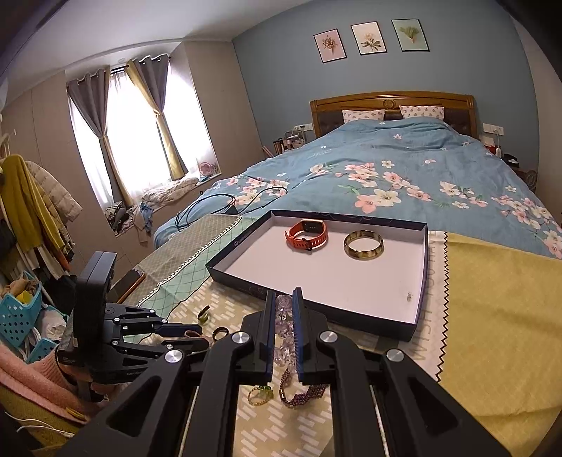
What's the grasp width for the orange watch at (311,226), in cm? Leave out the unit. 6.9
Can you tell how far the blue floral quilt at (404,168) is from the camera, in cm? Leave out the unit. 77.2
